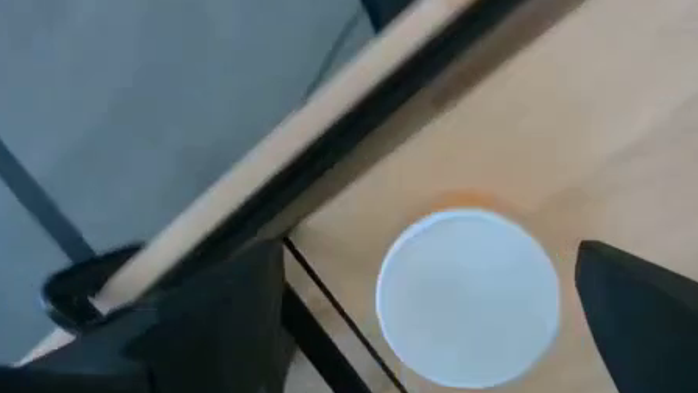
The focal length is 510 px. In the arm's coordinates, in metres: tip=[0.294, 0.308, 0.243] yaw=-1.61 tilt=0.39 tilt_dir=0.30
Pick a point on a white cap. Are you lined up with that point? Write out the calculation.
White cap: pixel (468, 297)
Spot straight below the gripper: (435, 251)
Gap right in the image ≈ 0.007 m
Gap up in the image ≈ -0.012 m
Image right, in the arm's axes = (cos(yaw), sin(yaw)) = (cos(-1.61), sin(-1.61)) = (-0.039, -0.999)
Image up, in the arm's axes = (-sin(yaw), cos(yaw)) = (0.999, -0.039)
Move = gap right × image right + gap up × image up = 0.007 × (-0.039, -0.999) + (-0.012) × (0.999, -0.039) = (-0.012, -0.007) m
New position = tip + move = (0.294, 0.308) + (-0.012, -0.007) = (0.282, 0.301) m
Distance to move = √((-0.012)² + (-0.007)²) = 0.014 m
Lined up (within 0.02 m)? 0.014 < 0.02, so yes
